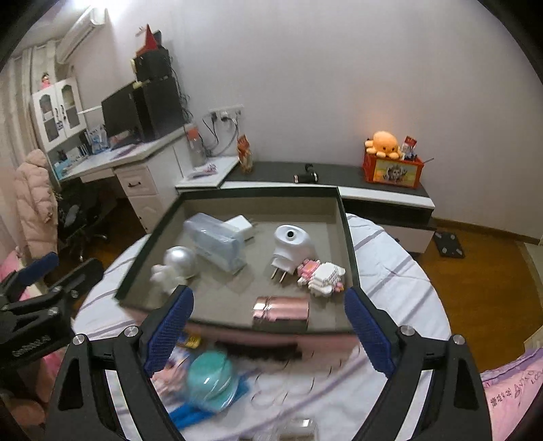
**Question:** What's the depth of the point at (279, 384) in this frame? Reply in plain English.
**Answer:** From the look of it, the point at (279, 384) is 17.1 cm from the camera.

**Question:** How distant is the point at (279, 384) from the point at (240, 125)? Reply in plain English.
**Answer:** In the real scene, the point at (240, 125) and the point at (279, 384) are separated by 134.5 cm, point to point.

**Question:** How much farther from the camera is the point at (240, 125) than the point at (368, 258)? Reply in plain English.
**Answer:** How much farther the point at (240, 125) is than the point at (368, 258) from the camera: 93.1 cm.

